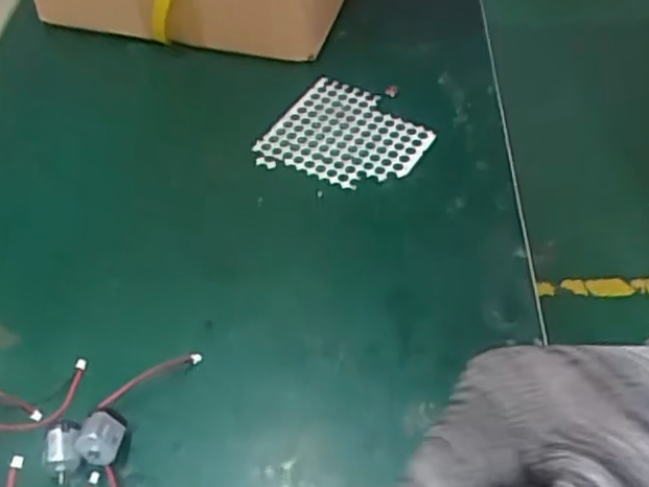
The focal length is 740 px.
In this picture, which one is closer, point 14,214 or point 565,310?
point 14,214

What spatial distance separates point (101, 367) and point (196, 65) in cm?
25.1

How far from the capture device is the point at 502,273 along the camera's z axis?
42.0 centimetres

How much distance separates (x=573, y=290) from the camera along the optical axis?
1209 millimetres

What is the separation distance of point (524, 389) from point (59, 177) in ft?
1.078

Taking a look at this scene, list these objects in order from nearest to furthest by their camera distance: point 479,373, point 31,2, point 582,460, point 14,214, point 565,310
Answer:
1. point 582,460
2. point 479,373
3. point 14,214
4. point 31,2
5. point 565,310

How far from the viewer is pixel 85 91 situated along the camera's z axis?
1.685 ft

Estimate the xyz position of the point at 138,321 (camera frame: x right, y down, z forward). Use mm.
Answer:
(-101, 42, 406)

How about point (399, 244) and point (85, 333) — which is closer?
point (85, 333)

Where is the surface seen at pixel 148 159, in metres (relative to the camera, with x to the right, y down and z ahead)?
(-0.109, -0.052, 0.463)

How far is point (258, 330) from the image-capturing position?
41.0 cm

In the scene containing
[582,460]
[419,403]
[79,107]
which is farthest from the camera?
[79,107]

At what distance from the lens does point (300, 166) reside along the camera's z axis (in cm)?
49.0

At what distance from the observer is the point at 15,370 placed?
39.5 centimetres

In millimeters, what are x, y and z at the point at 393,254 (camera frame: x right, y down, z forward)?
(42, 7, 444)

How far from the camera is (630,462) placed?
0.676 ft

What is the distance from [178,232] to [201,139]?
80 millimetres

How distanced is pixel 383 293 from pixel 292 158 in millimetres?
122

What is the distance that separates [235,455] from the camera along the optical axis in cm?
36.5

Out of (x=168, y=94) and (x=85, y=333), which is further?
(x=168, y=94)

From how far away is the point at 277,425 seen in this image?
14.64 inches

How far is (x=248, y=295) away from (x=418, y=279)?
99 mm

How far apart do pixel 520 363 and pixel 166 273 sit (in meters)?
0.243
